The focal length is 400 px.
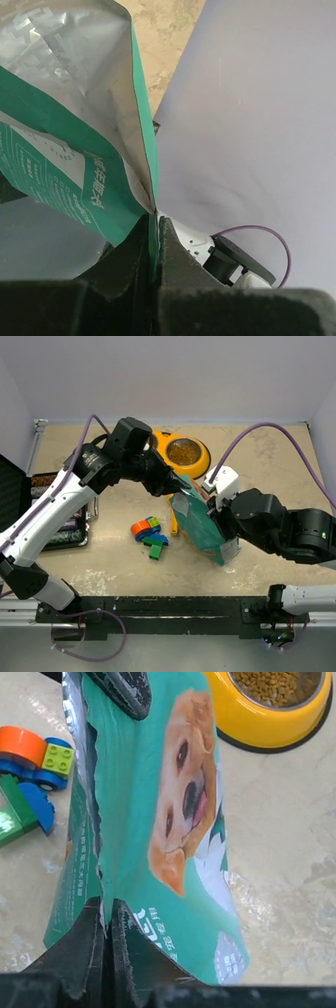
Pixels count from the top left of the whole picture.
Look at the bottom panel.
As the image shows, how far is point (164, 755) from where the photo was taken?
0.18 meters

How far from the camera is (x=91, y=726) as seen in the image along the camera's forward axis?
5.23 inches

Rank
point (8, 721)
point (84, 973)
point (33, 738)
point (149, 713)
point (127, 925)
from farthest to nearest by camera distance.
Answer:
point (8, 721) > point (33, 738) > point (149, 713) > point (127, 925) > point (84, 973)

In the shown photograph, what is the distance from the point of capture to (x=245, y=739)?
552 millimetres

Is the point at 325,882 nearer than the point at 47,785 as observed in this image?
No

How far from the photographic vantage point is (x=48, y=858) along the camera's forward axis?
1.511 ft

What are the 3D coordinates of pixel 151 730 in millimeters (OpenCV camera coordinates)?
(-7, -46, 171)

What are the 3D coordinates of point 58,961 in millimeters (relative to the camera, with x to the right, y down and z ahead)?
(-24, 27, 85)

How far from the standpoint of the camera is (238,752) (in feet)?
1.82

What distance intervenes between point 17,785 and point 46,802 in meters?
0.04

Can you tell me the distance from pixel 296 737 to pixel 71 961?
1.795 feet

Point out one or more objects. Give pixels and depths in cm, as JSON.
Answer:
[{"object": "yellow bowl", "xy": [258, 724], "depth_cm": 53.6}]

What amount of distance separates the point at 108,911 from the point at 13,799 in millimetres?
352

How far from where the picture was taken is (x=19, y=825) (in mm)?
430

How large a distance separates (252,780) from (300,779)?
0.07 m

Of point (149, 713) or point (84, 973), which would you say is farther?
point (149, 713)

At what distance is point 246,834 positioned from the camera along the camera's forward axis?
53.2 centimetres

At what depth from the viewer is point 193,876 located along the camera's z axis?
0.21 meters
